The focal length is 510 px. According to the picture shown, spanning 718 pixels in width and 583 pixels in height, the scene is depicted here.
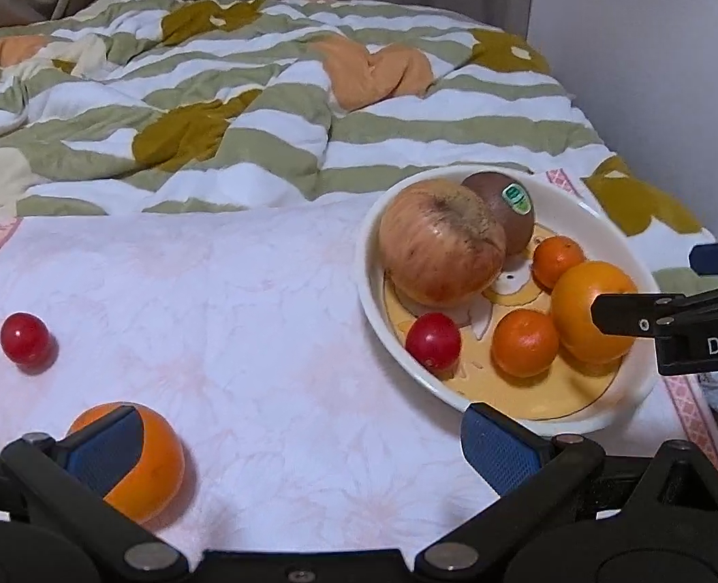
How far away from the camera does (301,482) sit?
0.231 metres

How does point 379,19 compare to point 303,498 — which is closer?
point 303,498

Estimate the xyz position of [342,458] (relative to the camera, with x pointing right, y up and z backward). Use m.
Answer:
(-0.007, -0.082, -0.241)

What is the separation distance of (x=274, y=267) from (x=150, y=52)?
2.721 ft

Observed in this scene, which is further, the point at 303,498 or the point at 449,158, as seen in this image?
the point at 449,158

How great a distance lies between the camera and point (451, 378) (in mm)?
270

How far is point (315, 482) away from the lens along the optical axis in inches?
9.14

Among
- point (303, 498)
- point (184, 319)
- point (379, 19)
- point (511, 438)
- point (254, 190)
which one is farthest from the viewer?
point (379, 19)

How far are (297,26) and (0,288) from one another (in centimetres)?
85.9

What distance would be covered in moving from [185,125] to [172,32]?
0.415 m

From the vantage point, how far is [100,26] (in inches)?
35.34

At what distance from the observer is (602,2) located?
88.5 centimetres

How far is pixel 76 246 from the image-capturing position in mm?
312

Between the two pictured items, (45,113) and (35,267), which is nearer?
(35,267)

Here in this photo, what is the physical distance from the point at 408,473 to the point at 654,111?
92.3cm

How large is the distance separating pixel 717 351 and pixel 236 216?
315mm

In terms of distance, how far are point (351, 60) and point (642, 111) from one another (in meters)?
0.588

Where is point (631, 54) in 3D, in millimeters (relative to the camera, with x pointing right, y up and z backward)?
(571, 479, -852)

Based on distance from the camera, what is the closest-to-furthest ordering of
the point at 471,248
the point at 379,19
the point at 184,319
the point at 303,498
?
the point at 303,498 < the point at 471,248 < the point at 184,319 < the point at 379,19

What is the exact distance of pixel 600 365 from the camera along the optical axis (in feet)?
0.935

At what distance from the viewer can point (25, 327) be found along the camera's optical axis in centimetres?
23.7

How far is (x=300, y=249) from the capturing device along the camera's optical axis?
0.324 metres

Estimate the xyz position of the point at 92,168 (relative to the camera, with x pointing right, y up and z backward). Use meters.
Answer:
(-0.368, 0.174, -0.625)
